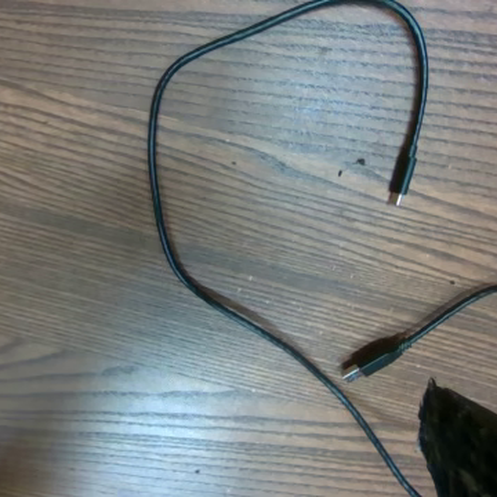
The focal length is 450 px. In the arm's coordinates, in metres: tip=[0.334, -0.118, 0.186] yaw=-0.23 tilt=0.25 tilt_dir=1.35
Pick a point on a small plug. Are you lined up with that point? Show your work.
Small plug: pixel (378, 354)
Going straight down, the gripper lands at: (207, 241)
Gap right in the picture ≈ 0.115 m
Gap up in the picture ≈ -0.074 m
Picture right, in the arm's axes = (cos(yaw), sin(yaw)) = (cos(-0.23), sin(-0.23)) = (0.974, -0.228)
Picture up, in the arm's axes = (-sin(yaw), cos(yaw)) = (0.228, 0.974)
Move = gap right × picture right + gap up × picture up = 0.115 × (0.974, -0.228) + (-0.074) × (0.228, 0.974) = (0.095, -0.098) m
Target = tip + move = (0.334, -0.118) + (0.095, -0.098) = (0.429, -0.216) m
Length of the move = √(0.095² + (-0.098)²) = 0.136 m
Lined up (within 0.02 m)? 0.136 ≥ 0.02, so no
